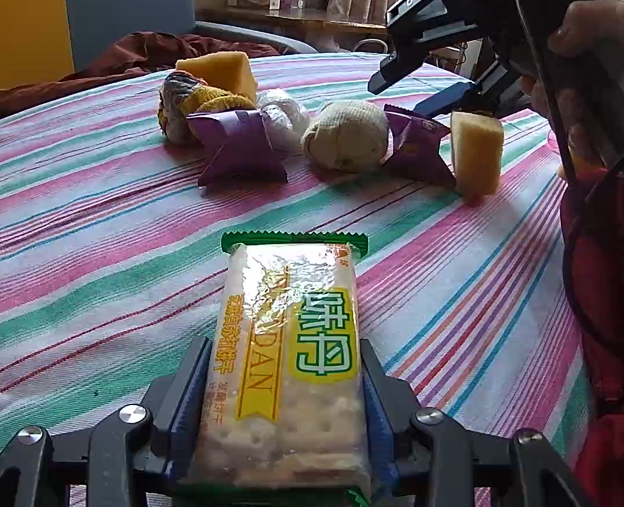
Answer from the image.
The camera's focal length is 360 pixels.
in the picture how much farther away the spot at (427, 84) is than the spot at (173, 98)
28.5 cm

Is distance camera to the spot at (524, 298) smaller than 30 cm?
yes

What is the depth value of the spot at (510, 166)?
30.4 cm

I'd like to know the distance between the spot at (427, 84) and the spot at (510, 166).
27.5 cm

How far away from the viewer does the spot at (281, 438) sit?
8.2 cm

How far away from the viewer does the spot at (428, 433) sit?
7.2 cm

